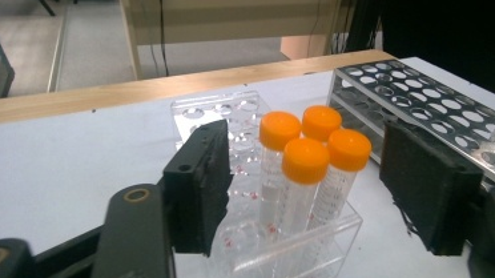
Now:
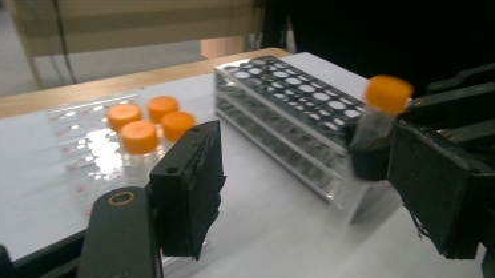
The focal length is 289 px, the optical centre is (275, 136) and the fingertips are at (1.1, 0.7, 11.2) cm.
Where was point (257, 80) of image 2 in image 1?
[388, 88]
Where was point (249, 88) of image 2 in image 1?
[379, 96]
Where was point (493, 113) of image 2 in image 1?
out of view
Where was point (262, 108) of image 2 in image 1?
[388, 118]
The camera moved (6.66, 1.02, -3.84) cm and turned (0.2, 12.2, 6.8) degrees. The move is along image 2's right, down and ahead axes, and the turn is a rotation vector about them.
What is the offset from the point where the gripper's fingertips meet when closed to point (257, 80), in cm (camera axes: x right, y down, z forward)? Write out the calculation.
Match in image 1: (388, 88)
Lens distortion: small
Without the rotation = (388, 88) rotated by (-0.2, -12.2, -6.8) degrees = (316, 83)
Shift in x = 316 − 257 = 59 px
Pixels from centre = 316 − 275 = 41 px
Depth = (focal length × move right − pixels from centre × move ahead) / shift = (289 × 6.66 − 41 × (-3.84)) / 59 = (1924.74 − (-157.44)) / 59 = 2082.18 / 59 = 35.3 cm
Right of the camera = (x − centre x) × depth / focal length = (257 − 275) × 35.3 / 289 = -2.2 cm
Down from the camera = (y − centre y) × depth / focal length = (80 − 136) × 35.3 / 289 = -6.8 cm
From the fingertips = (right, down, depth) − fingertips = (-2.2, -6.8, 35.3) − (1.1, 0.7, 11.2) = (-3.3, -7.5, 24.1) cm
Between the fingers? no
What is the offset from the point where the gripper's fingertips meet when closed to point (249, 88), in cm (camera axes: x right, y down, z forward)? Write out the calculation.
Match in image 1: (379, 96)
Lens distortion: small
Without the rotation = (379, 96) rotated by (-0.2, -12.2, -6.8) degrees = (309, 91)
Shift in x = 309 − 249 = 60 px
Pixels from centre = 309 − 275 = 34 px
Depth = (focal length × move right − pixels from centre × move ahead) / shift = (289 × 6.66 − 34 × (-3.84)) / 60 = (1924.74 − (-130.56)) / 60 = 2055.3 / 60 = 34.3 cm
Right of the camera = (x − centre x) × depth / focal length = (249 − 275) × 34.3 / 289 = -3.1 cm
Down from the camera = (y − centre y) × depth / focal length = (88 − 136) × 34.3 / 289 = -5.7 cm
From the fingertips = (right, down, depth) − fingertips = (-3.1, -5.7, 34.3) − (1.1, 0.7, 11.2) = (-4.2, -6.4, 23.1) cm
Between the fingers? no
